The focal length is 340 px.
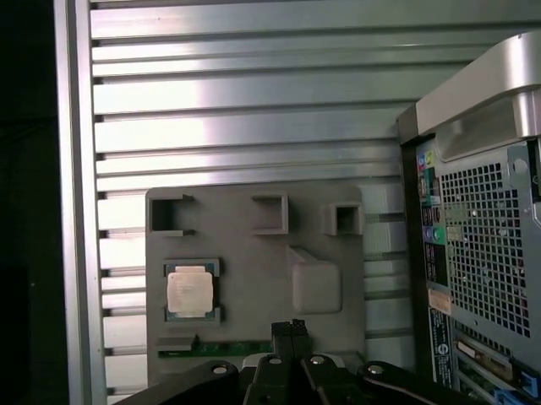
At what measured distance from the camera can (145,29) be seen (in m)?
0.348

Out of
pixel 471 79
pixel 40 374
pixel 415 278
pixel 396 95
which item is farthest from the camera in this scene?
pixel 40 374

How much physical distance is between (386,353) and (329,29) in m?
0.344

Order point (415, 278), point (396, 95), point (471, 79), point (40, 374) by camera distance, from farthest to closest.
1. point (40, 374)
2. point (396, 95)
3. point (415, 278)
4. point (471, 79)

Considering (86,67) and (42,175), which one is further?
(42,175)

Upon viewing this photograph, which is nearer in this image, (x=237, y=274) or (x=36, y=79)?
(x=237, y=274)

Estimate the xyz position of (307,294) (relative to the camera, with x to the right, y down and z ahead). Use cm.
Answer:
(2.3, 5.3, 19.8)

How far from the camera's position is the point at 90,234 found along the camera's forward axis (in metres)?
0.341

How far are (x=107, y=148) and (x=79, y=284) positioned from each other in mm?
143

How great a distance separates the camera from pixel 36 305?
1.161m

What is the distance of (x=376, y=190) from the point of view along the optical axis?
0.348 meters

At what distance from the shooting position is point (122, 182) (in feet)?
1.128

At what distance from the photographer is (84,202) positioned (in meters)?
0.342

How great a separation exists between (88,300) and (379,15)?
426mm

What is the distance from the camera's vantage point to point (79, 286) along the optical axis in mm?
339

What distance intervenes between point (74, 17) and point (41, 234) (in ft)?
3.479

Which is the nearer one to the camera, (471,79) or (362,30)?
(471,79)

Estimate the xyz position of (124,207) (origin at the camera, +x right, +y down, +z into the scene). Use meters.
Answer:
(-0.148, 0.001, 0.343)

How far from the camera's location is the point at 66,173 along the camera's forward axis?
0.341m

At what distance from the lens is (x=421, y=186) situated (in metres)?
0.322

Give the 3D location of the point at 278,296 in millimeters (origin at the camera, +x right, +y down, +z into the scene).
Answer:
(10, 91, 336)

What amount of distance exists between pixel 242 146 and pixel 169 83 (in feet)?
0.328

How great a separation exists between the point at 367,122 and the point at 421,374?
261mm
